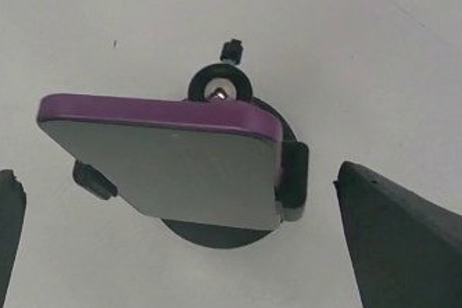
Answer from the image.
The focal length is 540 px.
Input: In gripper-forward terms, how far away is the phone at (181, 167) from the tips?
Output: 3.1cm
Input: Does the extended centerline of the gripper come within 2cm of the phone at (181, 167)?
Output: nope
